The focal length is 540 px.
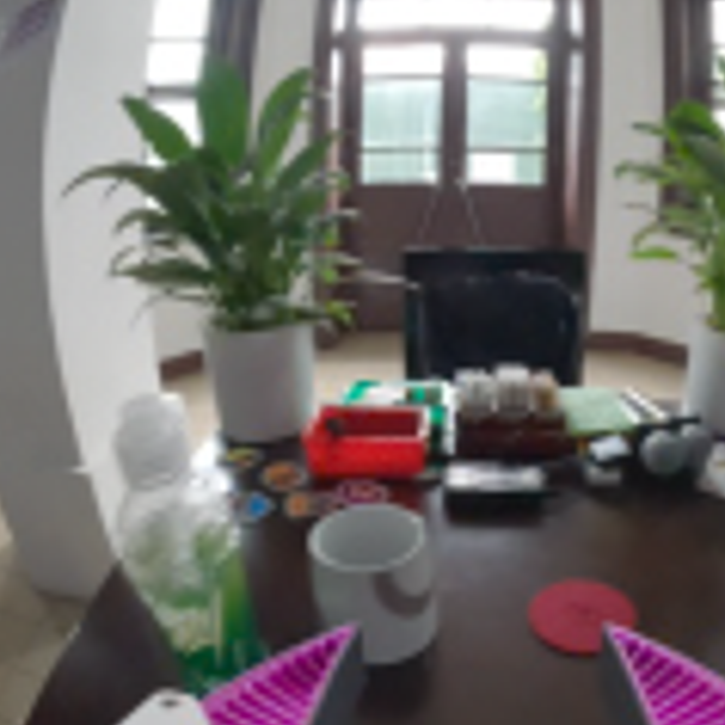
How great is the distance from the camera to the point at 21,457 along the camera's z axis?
4.263ft

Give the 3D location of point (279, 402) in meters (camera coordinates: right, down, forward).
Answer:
(-0.115, 0.052, 0.728)

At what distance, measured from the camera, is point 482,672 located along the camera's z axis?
0.333 m

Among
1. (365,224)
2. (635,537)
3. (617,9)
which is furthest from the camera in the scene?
(365,224)

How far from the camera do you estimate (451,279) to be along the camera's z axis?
117.7cm

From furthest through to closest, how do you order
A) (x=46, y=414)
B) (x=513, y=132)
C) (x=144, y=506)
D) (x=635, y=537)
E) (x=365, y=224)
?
(x=365, y=224) > (x=513, y=132) > (x=46, y=414) > (x=635, y=537) > (x=144, y=506)

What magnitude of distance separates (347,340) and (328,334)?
0.183m

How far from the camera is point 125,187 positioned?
143.7 centimetres

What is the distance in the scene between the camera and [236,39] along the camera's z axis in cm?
314.7

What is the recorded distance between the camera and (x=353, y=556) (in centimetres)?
40.2

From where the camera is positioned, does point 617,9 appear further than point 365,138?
No

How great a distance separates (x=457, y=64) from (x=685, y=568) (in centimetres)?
379.5

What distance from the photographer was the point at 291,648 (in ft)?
1.227

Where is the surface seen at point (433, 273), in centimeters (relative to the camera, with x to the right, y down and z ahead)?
(15.7, -20.7, 122.3)

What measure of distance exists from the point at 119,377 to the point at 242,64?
2.689 m

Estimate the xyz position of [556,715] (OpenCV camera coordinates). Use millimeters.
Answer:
(119, 236, 284)

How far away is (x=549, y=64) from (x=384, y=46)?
1.188m

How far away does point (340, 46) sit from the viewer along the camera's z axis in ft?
11.088

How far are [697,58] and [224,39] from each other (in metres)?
3.245

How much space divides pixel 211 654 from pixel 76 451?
120.1 centimetres

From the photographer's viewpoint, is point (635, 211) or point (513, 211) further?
point (513, 211)

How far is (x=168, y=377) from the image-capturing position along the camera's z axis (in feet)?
11.549

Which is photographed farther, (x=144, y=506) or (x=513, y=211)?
(x=513, y=211)
